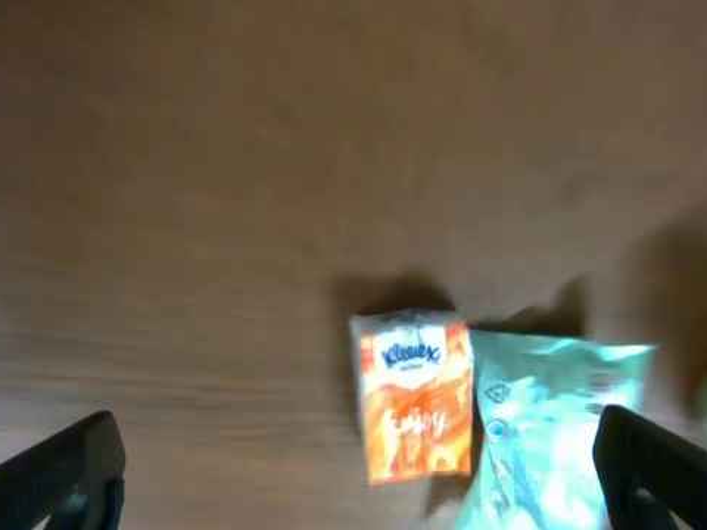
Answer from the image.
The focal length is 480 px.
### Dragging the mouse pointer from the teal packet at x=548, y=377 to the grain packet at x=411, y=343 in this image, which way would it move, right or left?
Left.

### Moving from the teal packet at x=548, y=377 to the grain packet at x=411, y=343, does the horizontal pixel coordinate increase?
No.

